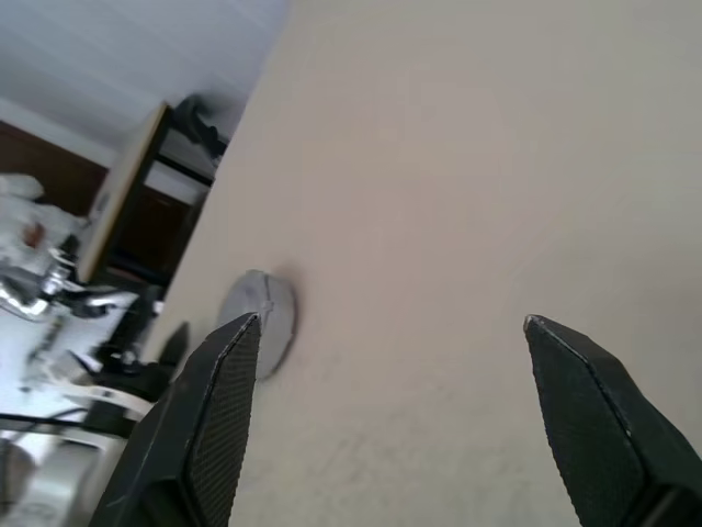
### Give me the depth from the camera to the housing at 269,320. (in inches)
12.4in

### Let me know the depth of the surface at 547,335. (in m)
0.093m

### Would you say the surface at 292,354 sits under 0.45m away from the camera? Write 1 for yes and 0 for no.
1

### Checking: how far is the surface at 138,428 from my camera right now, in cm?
6.8cm

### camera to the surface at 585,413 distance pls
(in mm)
78mm

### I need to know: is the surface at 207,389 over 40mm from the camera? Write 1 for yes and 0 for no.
1

